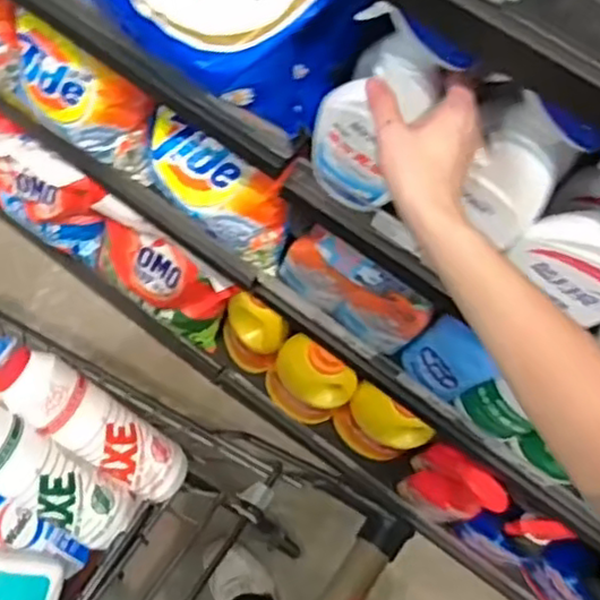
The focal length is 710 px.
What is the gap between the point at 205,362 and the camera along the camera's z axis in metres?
1.332

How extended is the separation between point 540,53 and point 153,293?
867mm

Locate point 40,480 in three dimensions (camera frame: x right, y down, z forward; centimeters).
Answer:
(-24.5, 17.1, 64.0)

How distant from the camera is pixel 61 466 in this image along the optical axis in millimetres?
652

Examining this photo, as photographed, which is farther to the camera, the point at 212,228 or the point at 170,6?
the point at 212,228

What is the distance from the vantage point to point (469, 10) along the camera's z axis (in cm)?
44.2

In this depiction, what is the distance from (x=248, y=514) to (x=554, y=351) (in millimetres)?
270

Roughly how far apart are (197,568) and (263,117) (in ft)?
2.953

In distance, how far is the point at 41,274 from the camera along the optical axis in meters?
1.469

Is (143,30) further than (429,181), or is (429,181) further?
(143,30)

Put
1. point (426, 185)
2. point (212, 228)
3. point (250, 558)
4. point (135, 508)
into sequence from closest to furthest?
point (426, 185)
point (135, 508)
point (212, 228)
point (250, 558)

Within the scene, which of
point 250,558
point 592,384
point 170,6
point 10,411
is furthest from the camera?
point 250,558

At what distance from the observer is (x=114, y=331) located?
4.784 ft

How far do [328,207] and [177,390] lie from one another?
0.870m

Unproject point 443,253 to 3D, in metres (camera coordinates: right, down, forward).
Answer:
(0.087, -0.029, 0.470)

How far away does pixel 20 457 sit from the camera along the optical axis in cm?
64.6

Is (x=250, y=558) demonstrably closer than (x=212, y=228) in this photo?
No

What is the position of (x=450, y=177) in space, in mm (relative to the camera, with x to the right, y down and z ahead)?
(94, -80, 487)

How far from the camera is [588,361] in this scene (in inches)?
17.00

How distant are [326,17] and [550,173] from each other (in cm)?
22.9

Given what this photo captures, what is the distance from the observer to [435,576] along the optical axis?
1.382 meters

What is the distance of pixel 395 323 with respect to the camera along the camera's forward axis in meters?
0.888

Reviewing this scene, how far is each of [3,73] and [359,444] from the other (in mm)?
821
